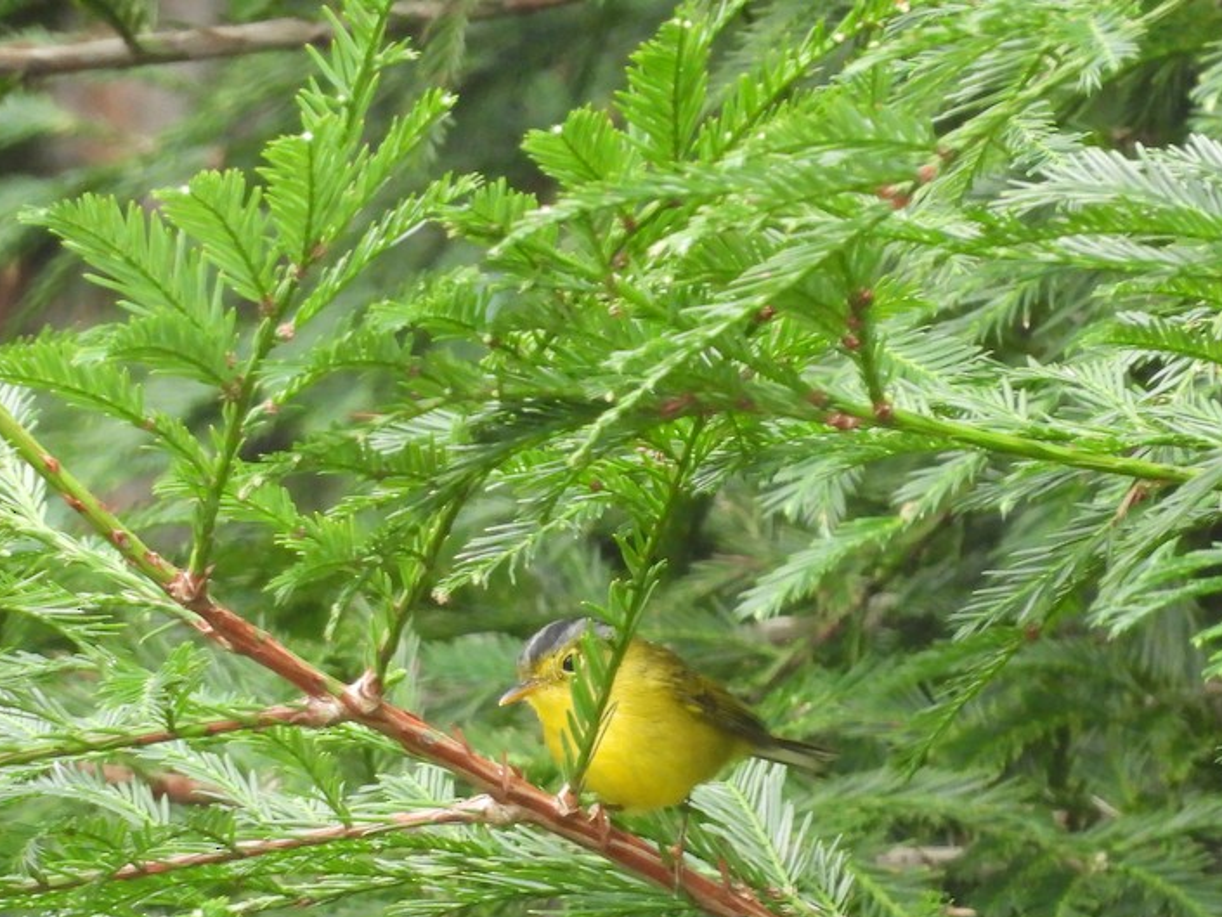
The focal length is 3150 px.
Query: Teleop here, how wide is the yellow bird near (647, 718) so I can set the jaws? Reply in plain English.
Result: A gripper closing on the yellow bird near (647, 718) needs an opening of about 5.4 centimeters.
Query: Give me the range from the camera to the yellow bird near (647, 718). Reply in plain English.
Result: In camera coordinates, the yellow bird near (647, 718) has a depth of 101.9 centimeters.
